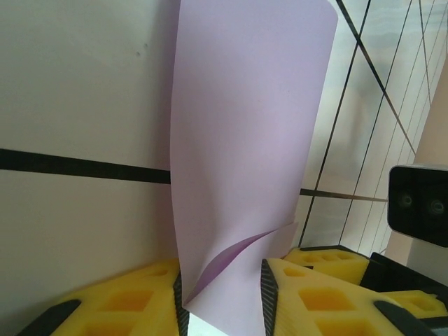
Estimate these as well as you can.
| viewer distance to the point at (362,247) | 360 mm |
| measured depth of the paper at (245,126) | 101 mm |
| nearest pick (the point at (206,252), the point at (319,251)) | the point at (206,252) |
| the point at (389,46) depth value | 227 mm |
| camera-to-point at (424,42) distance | 338 mm |
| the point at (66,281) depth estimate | 67 mm |
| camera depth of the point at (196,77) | 81 mm |
